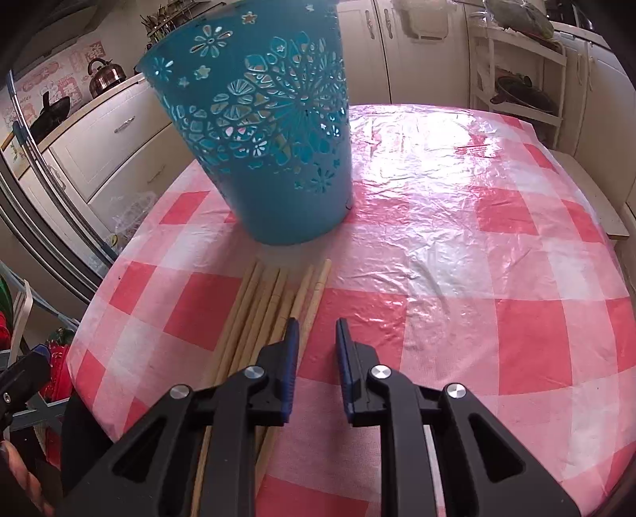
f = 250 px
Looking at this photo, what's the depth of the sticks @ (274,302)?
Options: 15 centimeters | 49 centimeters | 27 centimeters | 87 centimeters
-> 15 centimeters
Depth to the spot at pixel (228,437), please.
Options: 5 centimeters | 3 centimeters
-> 5 centimeters
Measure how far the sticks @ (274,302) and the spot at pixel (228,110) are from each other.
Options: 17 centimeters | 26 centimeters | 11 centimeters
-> 11 centimeters
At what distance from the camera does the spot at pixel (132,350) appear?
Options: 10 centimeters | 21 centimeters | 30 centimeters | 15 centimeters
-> 15 centimeters
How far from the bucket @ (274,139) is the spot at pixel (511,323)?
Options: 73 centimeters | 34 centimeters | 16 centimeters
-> 16 centimeters
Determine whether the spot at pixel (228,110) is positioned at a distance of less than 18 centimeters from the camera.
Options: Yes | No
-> Yes
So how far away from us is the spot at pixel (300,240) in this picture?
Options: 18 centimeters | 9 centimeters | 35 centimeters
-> 18 centimeters
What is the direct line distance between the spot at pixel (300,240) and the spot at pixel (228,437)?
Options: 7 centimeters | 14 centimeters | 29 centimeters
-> 14 centimeters
